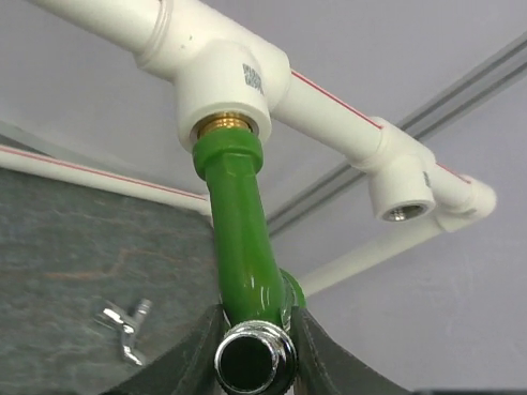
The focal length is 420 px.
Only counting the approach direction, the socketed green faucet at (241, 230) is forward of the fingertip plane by two centimetres.
